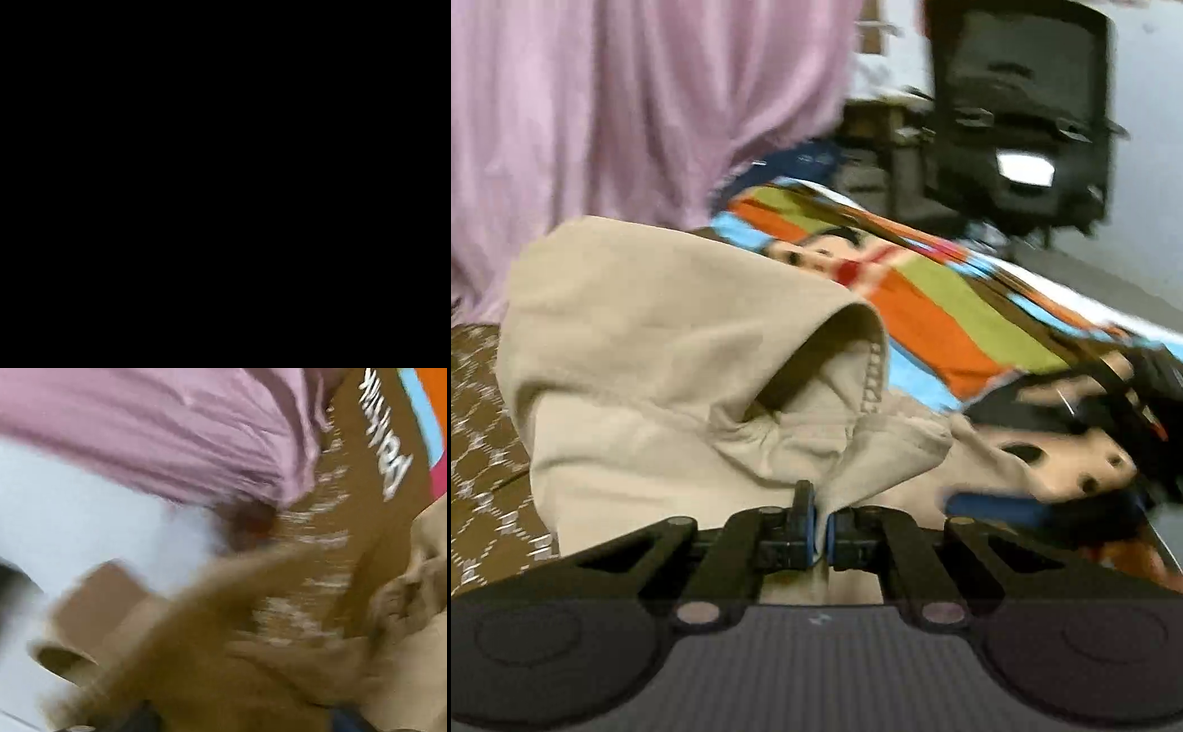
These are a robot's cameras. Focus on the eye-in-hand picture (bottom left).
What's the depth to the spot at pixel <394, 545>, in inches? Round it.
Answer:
19
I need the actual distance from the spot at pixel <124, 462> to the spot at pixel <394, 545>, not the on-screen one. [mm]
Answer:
1287
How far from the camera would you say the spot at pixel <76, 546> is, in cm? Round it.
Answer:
201
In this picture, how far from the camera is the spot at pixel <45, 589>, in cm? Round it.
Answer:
224
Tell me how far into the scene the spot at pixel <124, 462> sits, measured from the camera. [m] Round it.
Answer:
1.60
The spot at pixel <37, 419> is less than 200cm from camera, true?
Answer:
Yes.
